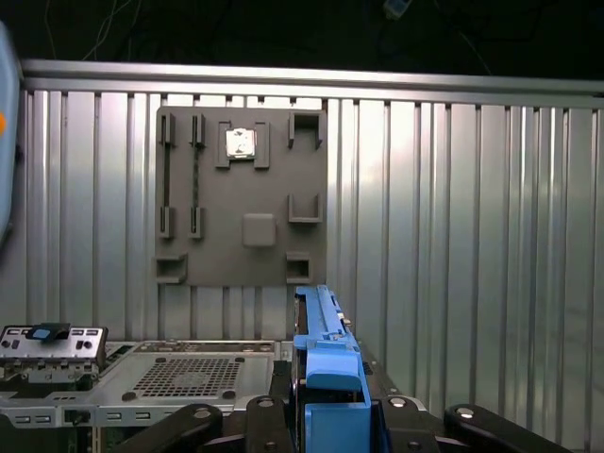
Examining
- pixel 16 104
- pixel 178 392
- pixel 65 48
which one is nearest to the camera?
pixel 178 392

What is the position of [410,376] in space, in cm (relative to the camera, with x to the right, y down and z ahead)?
(13.9, 18.6, 47.8)

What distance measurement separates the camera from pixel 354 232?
47.4 centimetres

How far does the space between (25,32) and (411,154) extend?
4.782 ft

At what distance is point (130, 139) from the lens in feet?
1.499

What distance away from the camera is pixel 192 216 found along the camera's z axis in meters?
0.435

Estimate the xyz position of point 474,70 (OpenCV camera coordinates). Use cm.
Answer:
(62.2, -58.2, 133.6)

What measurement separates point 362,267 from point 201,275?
20.0 cm

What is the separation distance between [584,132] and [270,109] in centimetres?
41.6

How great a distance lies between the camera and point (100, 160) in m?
0.455

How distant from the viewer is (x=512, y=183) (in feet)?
1.591

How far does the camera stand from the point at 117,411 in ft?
0.940

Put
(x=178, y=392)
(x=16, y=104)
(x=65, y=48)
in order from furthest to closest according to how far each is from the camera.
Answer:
(x=65, y=48)
(x=16, y=104)
(x=178, y=392)

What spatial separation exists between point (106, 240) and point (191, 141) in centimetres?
16.3

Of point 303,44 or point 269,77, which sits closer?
point 269,77

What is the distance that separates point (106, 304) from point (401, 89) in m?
0.460

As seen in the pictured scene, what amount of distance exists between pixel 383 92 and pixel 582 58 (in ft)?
4.470

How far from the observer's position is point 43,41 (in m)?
1.265

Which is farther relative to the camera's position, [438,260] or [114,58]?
[114,58]

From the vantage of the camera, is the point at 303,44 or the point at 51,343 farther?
the point at 303,44

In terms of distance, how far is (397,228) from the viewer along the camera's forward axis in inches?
18.77

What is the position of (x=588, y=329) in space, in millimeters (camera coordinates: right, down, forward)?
(383, 132, 494)

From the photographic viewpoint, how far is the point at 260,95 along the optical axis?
465 mm
